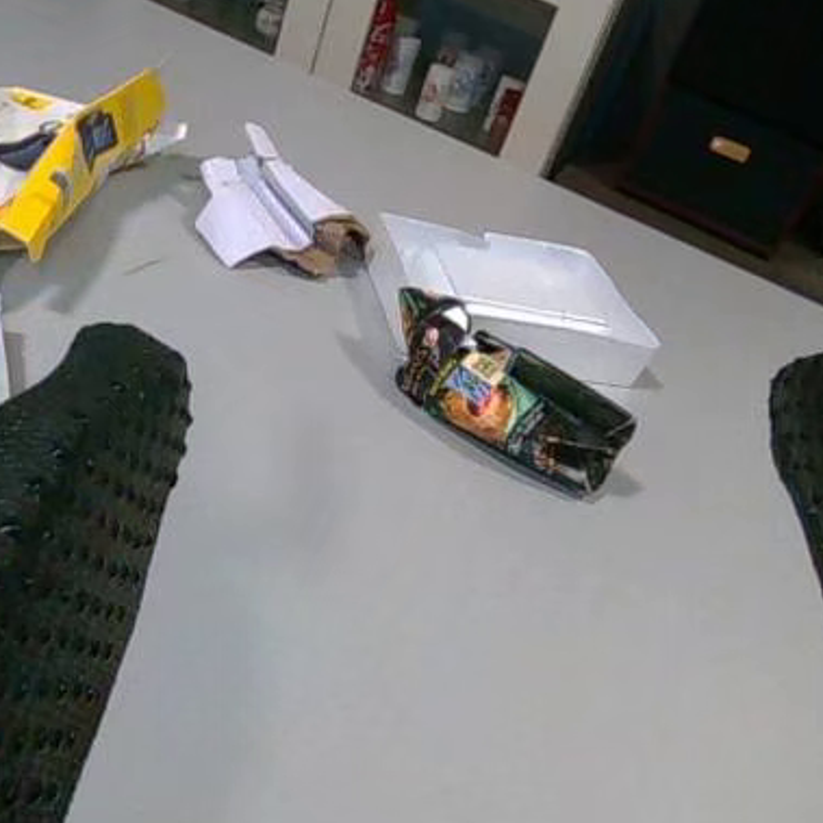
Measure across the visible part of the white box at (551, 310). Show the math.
Actual span: about 16.3 cm
Endpoints: (368, 262), (658, 339)
Span in the image = sqrt((658 - 368)^2 + (339 - 262)^2) = 300 px
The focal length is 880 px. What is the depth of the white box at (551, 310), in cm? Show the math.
Distance from the camera = focal length * actual span / span in the image = 880 * 16.3 / 300 = 47.8 cm
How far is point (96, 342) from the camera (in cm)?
9.1
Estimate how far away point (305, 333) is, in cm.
42.1
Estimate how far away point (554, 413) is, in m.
0.377
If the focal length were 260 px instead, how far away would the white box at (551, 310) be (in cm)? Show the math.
Distance from the camera = focal length * actual span / span in the image = 260 * 16.3 / 300 = 14.1 cm
